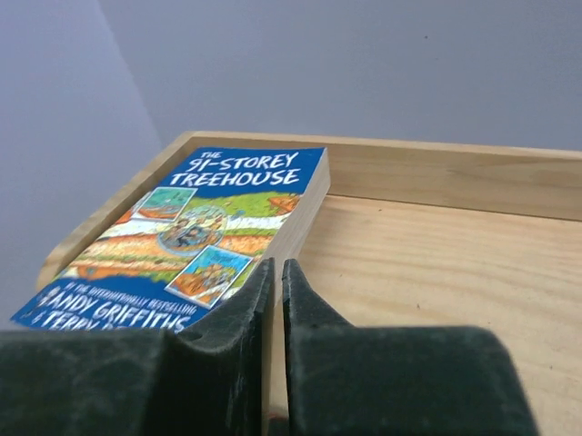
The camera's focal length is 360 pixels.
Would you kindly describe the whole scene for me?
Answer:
A copy of The 91-Storey Treehouse, with a colourful illustrated cover, rests at the left side of a light wooden tray or box. Dark gripper fingers reach in from the bottom of the view, close to the book's edge. The background is a plain grey-blue surface.
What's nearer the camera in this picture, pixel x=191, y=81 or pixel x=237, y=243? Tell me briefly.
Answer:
Pixel x=237, y=243 is closest.
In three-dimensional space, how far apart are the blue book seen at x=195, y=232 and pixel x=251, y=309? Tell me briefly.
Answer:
roughly 15.6 centimeters
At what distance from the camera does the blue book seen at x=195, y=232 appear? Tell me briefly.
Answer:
Roughly 23.7 centimeters from the viewpoint.
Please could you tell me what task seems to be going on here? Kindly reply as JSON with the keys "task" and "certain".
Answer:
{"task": "possibly picking up or placing a book in a wooden tray", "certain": false}
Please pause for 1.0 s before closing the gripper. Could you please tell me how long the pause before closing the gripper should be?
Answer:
1.0 s
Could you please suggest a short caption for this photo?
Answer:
Book in a wooden tray near a gripper
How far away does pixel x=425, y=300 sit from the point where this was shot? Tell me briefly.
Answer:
Pixel x=425, y=300 sits about 23.4 centimeters away.
